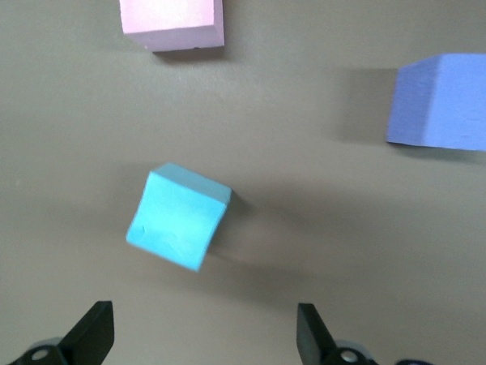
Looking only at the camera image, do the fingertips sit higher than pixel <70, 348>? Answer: Yes
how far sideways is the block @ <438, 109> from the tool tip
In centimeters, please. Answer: Right: 15.0 cm
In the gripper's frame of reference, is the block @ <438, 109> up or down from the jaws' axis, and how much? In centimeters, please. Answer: Up: 11.1 cm
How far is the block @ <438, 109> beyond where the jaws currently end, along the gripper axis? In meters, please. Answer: About 0.054 m
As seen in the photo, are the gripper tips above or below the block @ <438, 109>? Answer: Below
